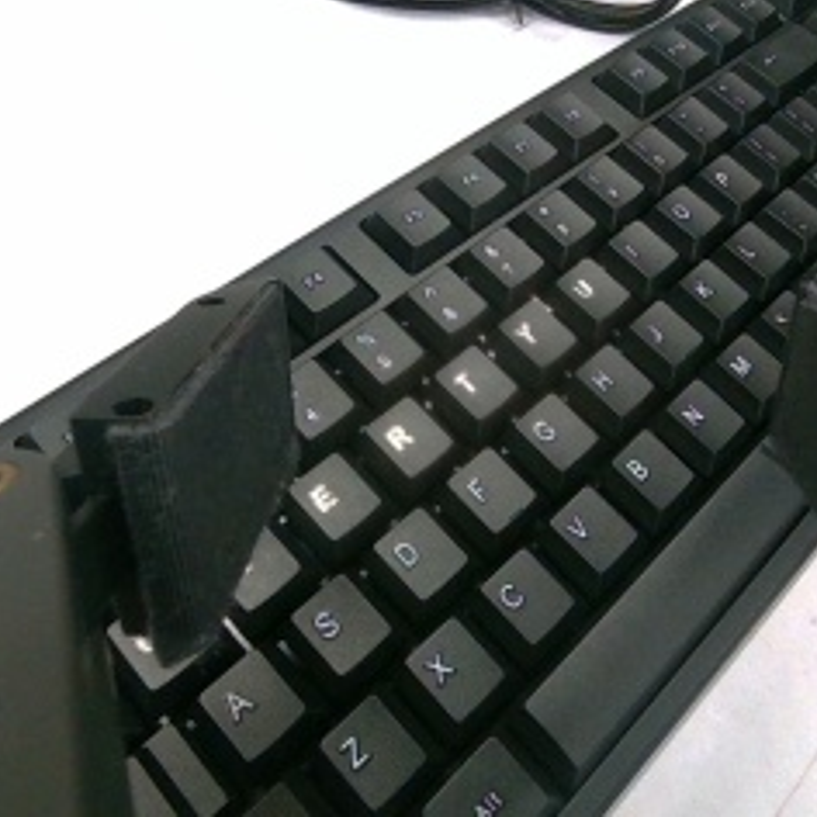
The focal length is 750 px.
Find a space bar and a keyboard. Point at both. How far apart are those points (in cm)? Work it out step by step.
Space bar: pixel (583, 704), depth ≈ 13.3 cm
Keyboard: pixel (541, 531), depth ≈ 14.9 cm
Difference in the image plane ≈ 2.9 cm
Depth difference = 14.9 - 13.3 = 1.6 cm
Distance = √(difference in the image plane² + depth difference²) = √(2.9² + 1.6²) = 3.3 cm
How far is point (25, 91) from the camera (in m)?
0.204
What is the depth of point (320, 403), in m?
0.150
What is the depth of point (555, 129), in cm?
19.5
